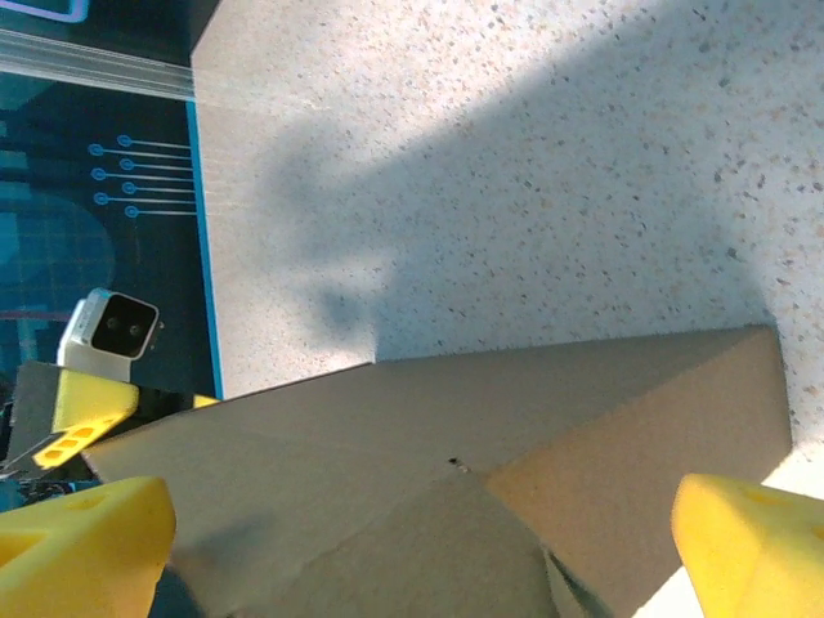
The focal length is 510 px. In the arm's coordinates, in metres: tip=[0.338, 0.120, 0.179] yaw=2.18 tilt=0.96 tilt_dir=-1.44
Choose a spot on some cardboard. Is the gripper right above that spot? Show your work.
Cardboard: at (582, 406)
Spot straight below the gripper: (421, 501)
Error right in the picture ≈ -0.004 m
Error up in the picture ≈ 0.008 m
Picture right, in the arm's axes = (cos(yaw), sin(yaw)) = (cos(2.18), sin(2.18)) = (-0.572, 0.820)
Picture up, in the arm's axes = (-sin(yaw), cos(yaw)) = (-0.820, -0.572)
Move = error right * picture right + error up * picture up = -0.004 * (-0.572, 0.820) + 0.008 * (-0.820, -0.572) = (-0.004, -0.008) m
New position = tip + move = (0.338, 0.120) + (-0.004, -0.008) = (0.334, 0.112) m
Distance to move = sqrt((-0.004)^2 + (-0.008)^2) = 0.009 m
Lined up (within 0.02 m)? 0.009 < 0.02, so yes
